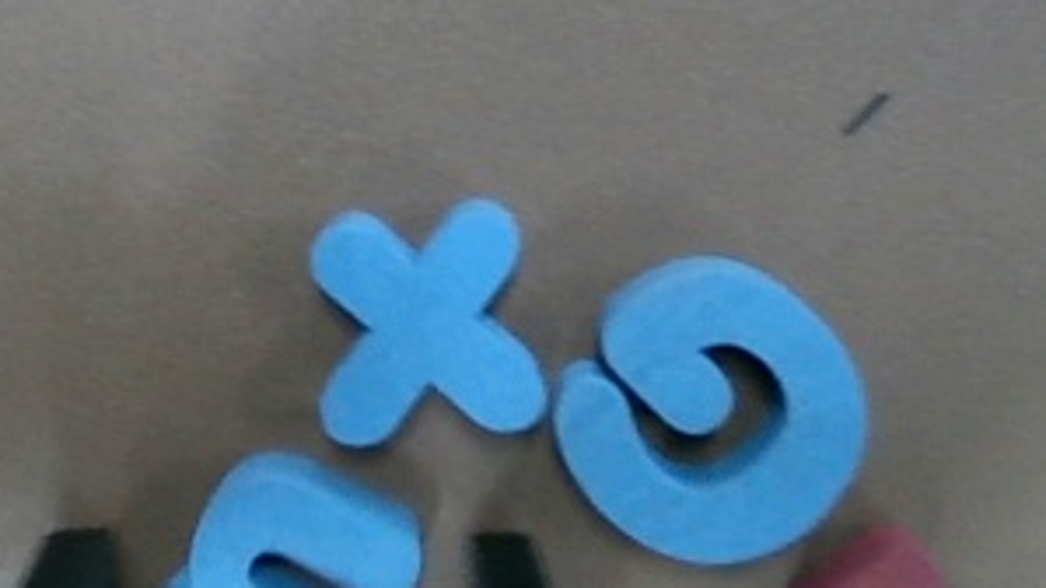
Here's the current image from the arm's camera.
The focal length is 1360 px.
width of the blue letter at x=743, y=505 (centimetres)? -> Roughly 3.1 cm.
